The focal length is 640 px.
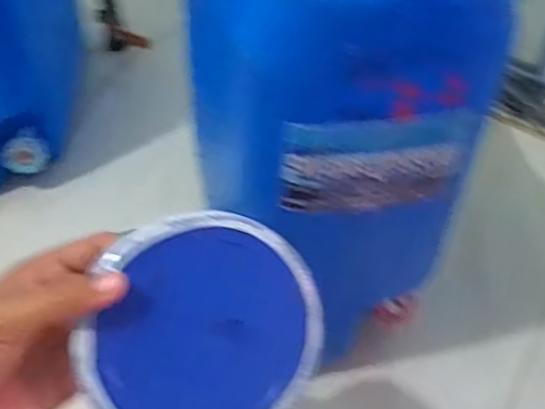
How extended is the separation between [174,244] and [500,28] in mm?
204

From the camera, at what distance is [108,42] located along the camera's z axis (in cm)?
86.0

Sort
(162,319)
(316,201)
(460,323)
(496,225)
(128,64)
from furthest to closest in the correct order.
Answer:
(128,64) → (496,225) → (460,323) → (316,201) → (162,319)

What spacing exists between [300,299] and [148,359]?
81 mm

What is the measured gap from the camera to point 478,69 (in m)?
0.342

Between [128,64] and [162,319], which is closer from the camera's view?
[162,319]

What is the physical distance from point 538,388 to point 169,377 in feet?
1.267

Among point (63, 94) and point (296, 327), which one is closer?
point (296, 327)

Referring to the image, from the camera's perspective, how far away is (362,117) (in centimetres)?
34.7

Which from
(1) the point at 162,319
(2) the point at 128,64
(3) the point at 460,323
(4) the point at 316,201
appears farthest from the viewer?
(2) the point at 128,64

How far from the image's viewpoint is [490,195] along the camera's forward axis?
70.4 centimetres

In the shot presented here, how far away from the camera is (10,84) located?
2.148ft

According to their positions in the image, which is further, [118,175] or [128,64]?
[128,64]

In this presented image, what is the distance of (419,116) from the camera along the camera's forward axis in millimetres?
352

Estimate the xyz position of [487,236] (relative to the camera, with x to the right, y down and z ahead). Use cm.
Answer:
(22.7, 3.4, 66.8)

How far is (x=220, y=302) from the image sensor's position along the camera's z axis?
32.9cm

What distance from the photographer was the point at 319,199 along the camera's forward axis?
390mm

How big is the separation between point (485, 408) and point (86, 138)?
0.571m

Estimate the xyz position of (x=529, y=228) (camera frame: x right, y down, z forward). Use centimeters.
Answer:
(27.8, 2.6, 68.0)

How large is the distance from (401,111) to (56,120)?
483mm

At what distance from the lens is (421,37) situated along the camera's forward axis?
12.49 inches

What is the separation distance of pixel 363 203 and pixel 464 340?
10.41 inches

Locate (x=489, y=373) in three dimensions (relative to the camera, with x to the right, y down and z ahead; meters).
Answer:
(0.195, 0.151, 0.571)
